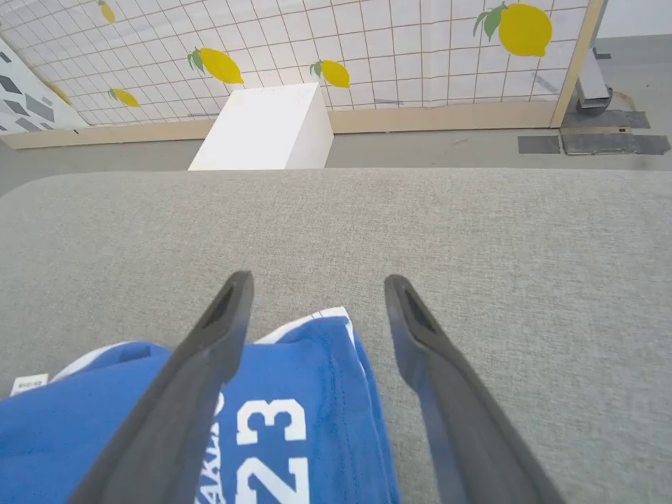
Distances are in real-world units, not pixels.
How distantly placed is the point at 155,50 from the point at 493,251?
0.840 meters

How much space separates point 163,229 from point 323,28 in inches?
20.93

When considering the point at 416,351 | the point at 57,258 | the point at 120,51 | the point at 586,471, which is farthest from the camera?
the point at 120,51

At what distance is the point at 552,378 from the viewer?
6.55 inches

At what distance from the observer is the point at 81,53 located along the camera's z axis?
76.8cm

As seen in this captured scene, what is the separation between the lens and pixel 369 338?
0.632 feet

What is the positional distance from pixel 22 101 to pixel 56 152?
0.214m

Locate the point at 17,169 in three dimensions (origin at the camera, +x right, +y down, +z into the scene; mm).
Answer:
(-1175, -304, 1155)

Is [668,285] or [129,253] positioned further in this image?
[129,253]

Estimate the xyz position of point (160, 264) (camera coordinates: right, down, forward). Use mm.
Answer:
(-136, 10, 258)

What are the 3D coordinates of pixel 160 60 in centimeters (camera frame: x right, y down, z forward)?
(-39.7, -43.5, 74.6)

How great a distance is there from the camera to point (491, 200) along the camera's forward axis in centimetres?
23.6

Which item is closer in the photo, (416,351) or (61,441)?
(416,351)

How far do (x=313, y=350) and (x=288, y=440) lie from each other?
4.2cm

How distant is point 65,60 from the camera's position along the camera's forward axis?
0.791m

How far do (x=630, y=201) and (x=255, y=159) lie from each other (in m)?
0.551

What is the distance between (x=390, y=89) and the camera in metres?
0.702

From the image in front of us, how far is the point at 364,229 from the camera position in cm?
23.9

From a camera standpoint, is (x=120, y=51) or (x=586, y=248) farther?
(x=120, y=51)

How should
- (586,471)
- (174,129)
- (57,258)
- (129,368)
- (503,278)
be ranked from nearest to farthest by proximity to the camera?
1. (586,471)
2. (129,368)
3. (503,278)
4. (57,258)
5. (174,129)

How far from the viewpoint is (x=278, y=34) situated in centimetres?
64.8

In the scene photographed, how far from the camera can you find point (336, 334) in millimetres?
175

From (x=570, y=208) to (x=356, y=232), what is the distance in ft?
0.428
